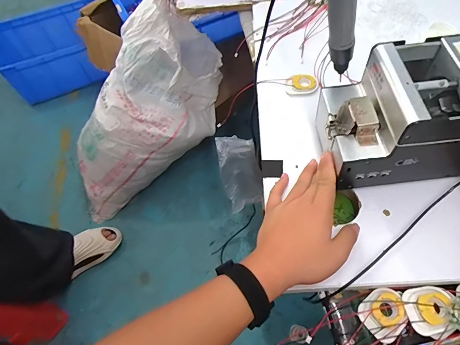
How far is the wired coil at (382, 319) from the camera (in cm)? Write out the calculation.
Endpoints: (367, 296), (402, 331)
True size ≈ 5.9 cm
Size in pixels = √((402 - 367)² + (331 - 296)²) = 49 px
Focal length ≈ 310 px
Distance = focal length · true size / size in pixels = 310 · 5.9 / 49 = 37.3 cm
